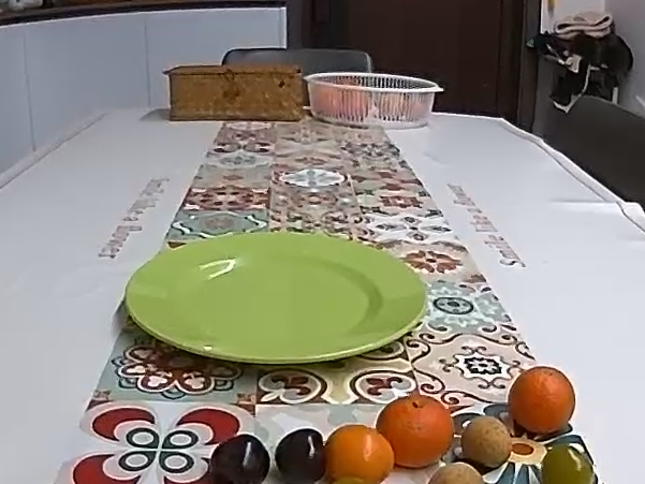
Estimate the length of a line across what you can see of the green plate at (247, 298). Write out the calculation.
True span ~ 21.5 cm
Opposite edges: (126, 298), (425, 298)
Apparent span = 425 - 126 = 299 px
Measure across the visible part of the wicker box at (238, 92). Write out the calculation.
True span ~ 25.1 cm
Opposite edges: (170, 92), (303, 92)
Apparent span = 303 - 170 = 133 px
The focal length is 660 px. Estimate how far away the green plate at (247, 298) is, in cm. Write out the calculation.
Distance = focal length * true span / apparent span = 660 * 21.5 / 299 = 47.5 cm
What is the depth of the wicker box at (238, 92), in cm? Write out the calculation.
Distance = focal length * true span / apparent span = 660 * 25.1 / 133 = 124.6 cm
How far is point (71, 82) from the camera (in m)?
2.101
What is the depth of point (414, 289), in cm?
47.1
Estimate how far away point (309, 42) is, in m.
2.354
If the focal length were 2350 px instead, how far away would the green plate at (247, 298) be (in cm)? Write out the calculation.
Distance = focal length * true span / apparent span = 2350 * 21.5 / 299 = 169.0 cm
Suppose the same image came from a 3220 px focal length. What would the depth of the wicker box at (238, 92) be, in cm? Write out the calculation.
Distance = focal length * true span / apparent span = 3220 * 25.1 / 133 = 607.7 cm
